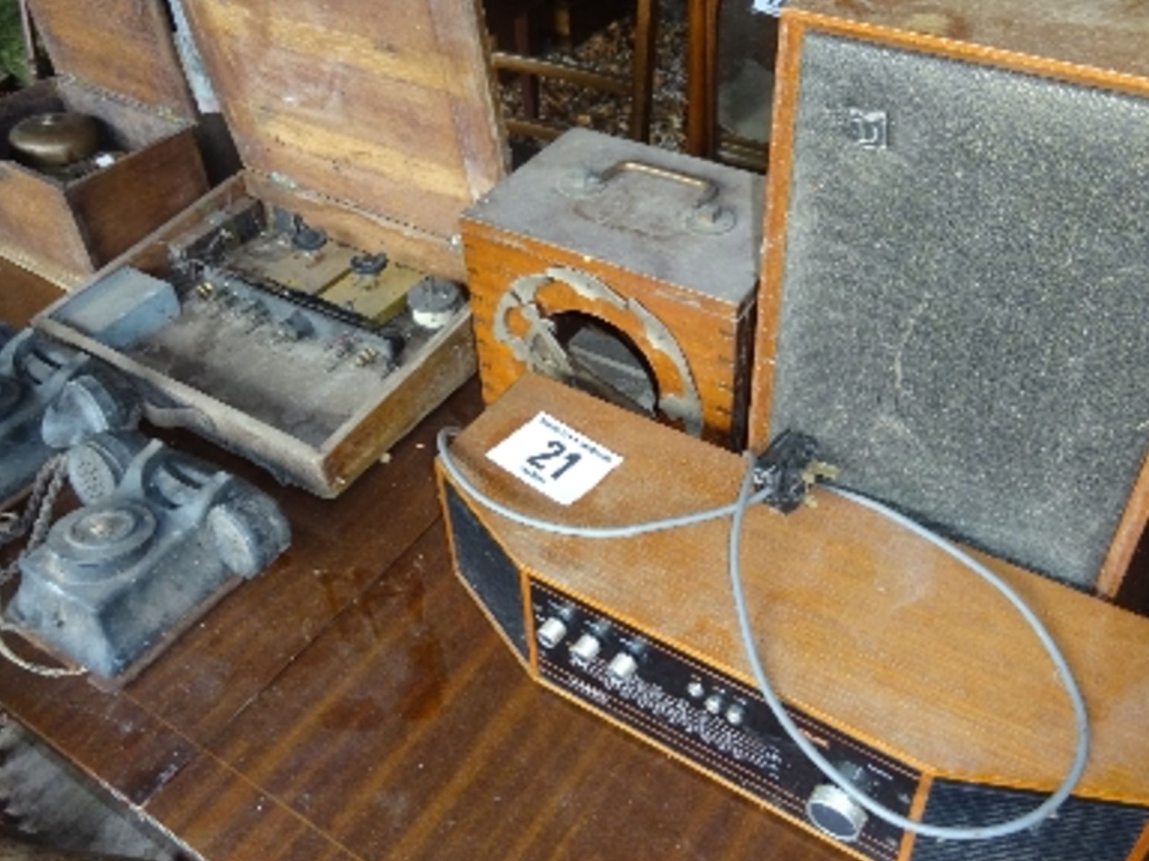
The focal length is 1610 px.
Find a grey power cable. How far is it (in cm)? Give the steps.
Pixel: (753, 651)
Endpoints: (448, 426), (1081, 777)
Size in pixels = √((1081 - 448)² + (777 - 426)²) = 724 px
Real size ≈ 46.9 cm
Depth = focal length × real size / size in pixels = 1610 × 46.9 / 724 = 104.3 cm
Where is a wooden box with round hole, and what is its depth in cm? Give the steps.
Pixel: (620, 280)
Endpoints: (483, 200), (748, 355)
Size in pixels = √((748 - 483)² + (355 - 200)²) = 307 px
Real size ≈ 24.7 cm
Depth = focal length × real size / size in pixels = 1610 × 24.7 / 307 = 129.5 cm
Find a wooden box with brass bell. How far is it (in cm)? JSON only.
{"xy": [79, 124], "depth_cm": 169.0}
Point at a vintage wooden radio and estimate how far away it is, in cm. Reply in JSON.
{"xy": [822, 657], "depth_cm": 106.9}
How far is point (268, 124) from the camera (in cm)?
158.4
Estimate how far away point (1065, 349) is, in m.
1.04
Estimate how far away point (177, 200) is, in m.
1.65
